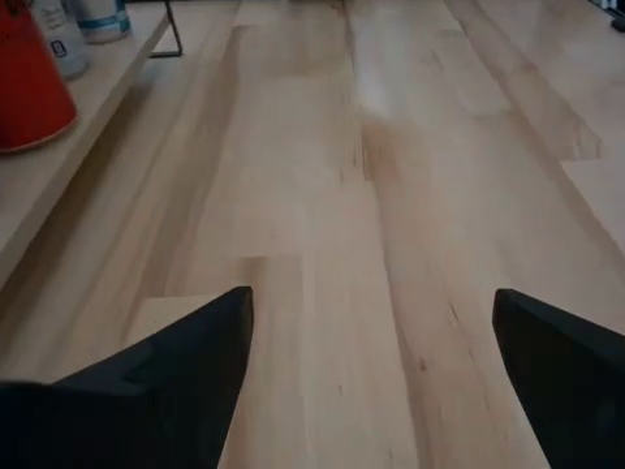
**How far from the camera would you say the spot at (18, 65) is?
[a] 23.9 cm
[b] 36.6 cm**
[a] 23.9 cm

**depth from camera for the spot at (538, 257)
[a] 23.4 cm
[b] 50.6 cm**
[a] 23.4 cm

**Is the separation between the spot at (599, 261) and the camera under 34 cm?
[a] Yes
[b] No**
[a] Yes

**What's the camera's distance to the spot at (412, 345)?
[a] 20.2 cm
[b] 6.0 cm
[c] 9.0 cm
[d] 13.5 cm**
[a] 20.2 cm

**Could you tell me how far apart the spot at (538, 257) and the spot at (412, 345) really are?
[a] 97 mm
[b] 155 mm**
[a] 97 mm

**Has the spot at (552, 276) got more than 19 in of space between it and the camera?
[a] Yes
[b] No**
[b] No

